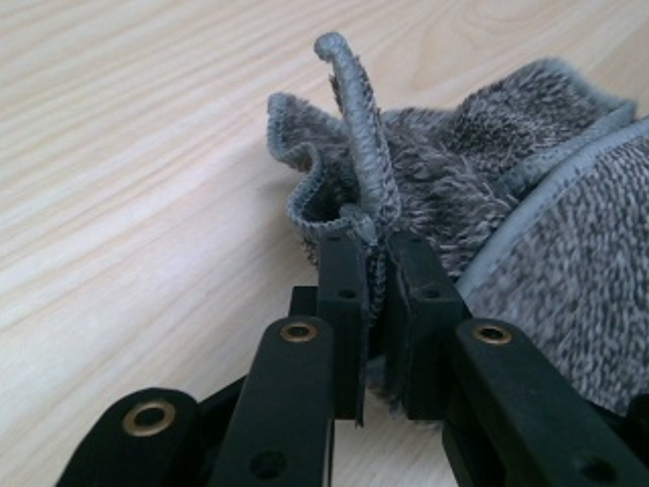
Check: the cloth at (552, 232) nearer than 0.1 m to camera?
yep
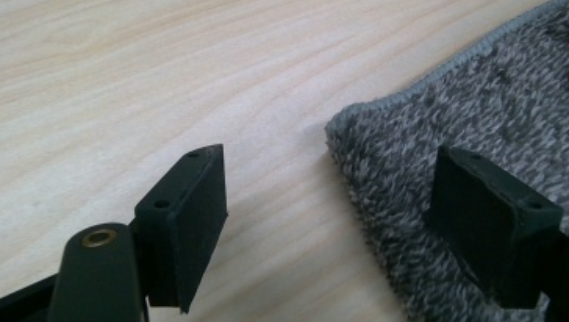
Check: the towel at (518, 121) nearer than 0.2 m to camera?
yep
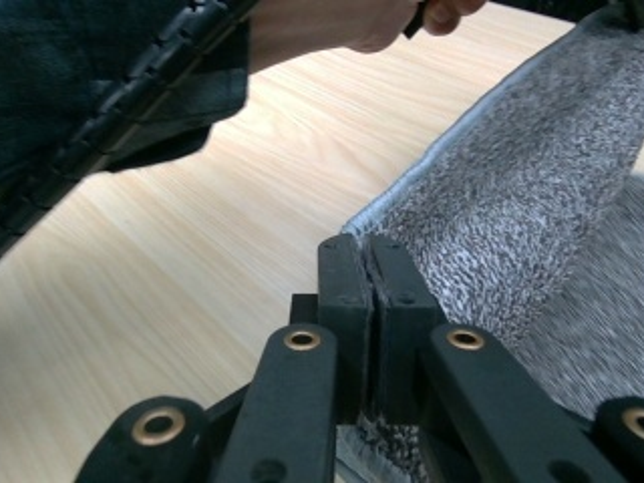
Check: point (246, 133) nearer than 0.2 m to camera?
nope
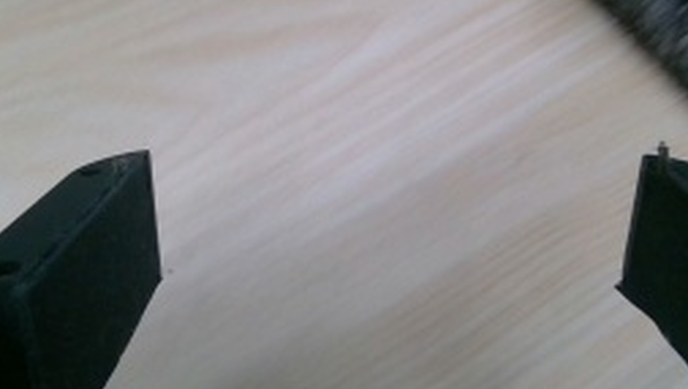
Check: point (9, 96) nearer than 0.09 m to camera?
nope
